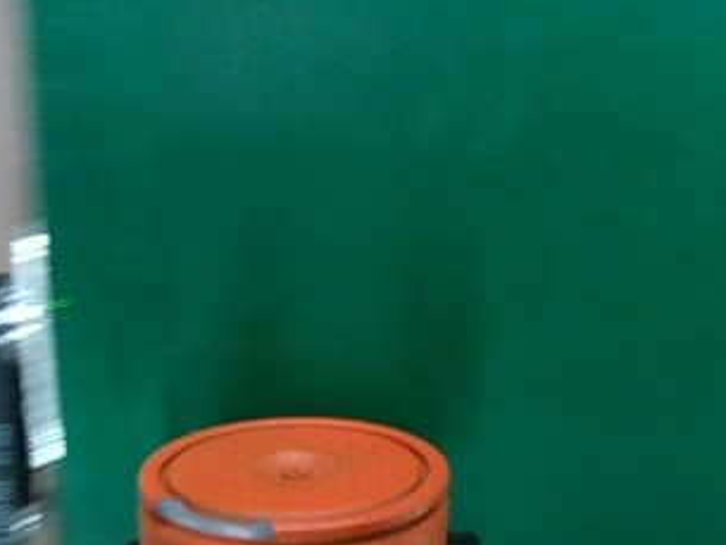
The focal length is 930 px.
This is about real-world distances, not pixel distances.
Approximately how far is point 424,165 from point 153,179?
5.1 centimetres

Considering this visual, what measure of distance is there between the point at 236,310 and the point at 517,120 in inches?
2.56

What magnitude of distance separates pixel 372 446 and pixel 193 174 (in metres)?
0.064

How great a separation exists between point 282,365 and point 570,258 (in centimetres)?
6.0

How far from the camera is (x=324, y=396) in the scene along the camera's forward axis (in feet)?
0.596

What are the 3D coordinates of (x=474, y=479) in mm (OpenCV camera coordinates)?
(23, 42, 188)

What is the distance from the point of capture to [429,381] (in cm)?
18.3

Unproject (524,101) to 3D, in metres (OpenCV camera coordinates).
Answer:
(0.031, -0.033, 0.176)

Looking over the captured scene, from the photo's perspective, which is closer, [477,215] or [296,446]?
[296,446]

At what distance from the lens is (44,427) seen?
6.97 inches

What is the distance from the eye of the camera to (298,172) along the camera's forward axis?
175mm

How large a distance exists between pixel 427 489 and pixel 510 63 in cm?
8.7

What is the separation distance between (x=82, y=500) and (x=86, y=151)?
0.222ft

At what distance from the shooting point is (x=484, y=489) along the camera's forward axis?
0.189m

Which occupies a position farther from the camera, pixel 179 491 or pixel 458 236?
pixel 458 236

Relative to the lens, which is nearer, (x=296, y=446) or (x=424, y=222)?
(x=296, y=446)

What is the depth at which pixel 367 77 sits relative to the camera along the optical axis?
173 millimetres

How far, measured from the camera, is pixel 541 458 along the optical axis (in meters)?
0.189

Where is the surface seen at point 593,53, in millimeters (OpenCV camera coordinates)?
(44, -42, 175)

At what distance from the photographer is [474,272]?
0.181 meters

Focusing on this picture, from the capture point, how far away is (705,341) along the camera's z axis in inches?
7.38
